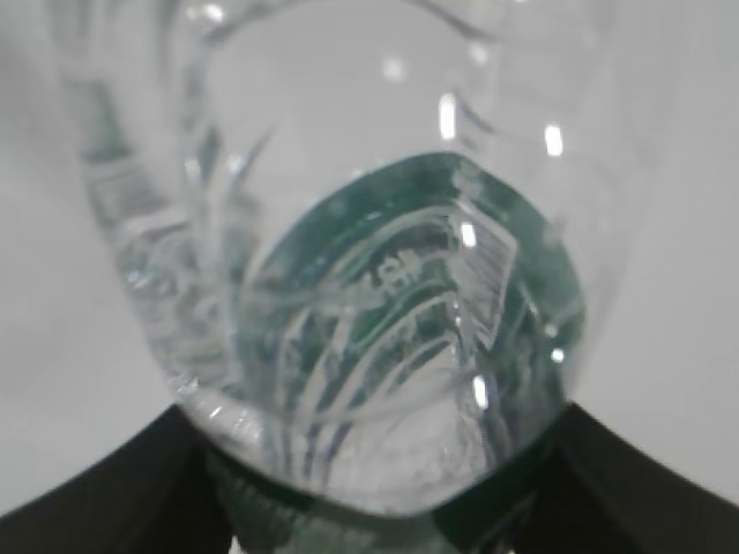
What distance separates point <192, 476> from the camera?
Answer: Roughly 7.8 centimeters from the viewpoint.
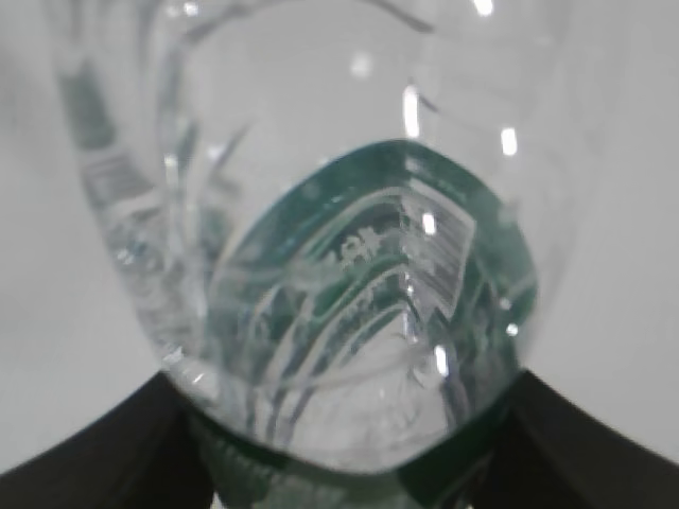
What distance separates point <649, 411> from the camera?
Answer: Roughly 30.5 centimeters from the viewpoint.
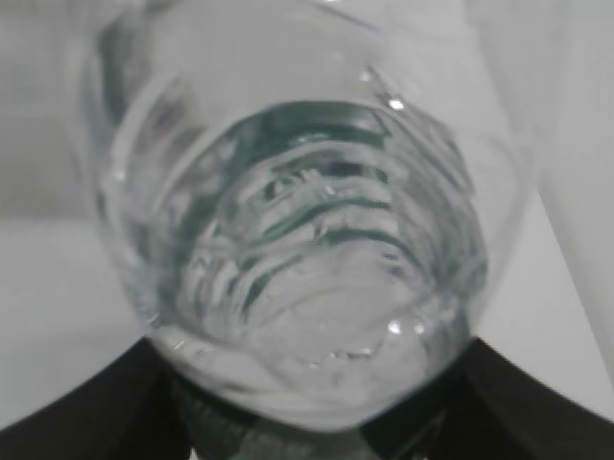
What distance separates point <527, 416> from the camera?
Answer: Roughly 6.9 centimeters from the viewpoint.
